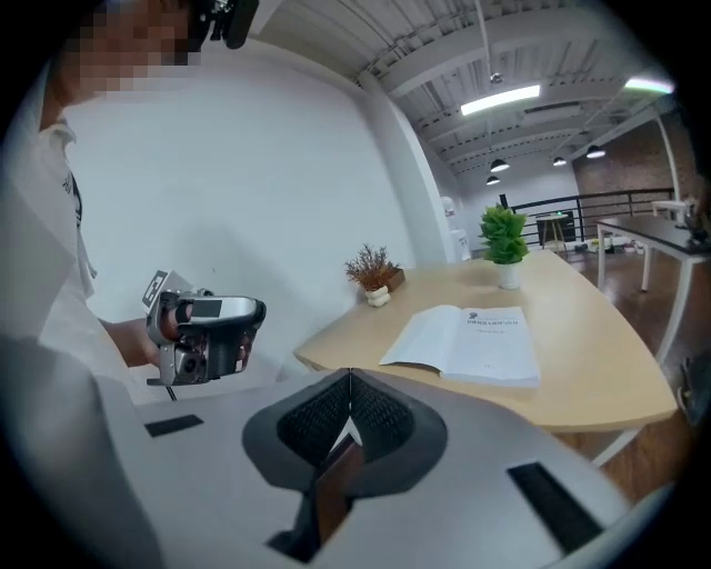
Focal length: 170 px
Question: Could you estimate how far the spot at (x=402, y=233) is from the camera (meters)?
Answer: I'd say 1.424 m.

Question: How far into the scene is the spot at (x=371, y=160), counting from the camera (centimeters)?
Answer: Maybe 120.4 cm.

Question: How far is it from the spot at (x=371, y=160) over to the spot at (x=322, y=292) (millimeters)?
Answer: Approximately 1207 mm.

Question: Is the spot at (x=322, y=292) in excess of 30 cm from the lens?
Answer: yes

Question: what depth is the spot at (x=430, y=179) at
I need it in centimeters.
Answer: Roughly 151.3 cm.

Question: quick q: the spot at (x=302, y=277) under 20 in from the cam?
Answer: no

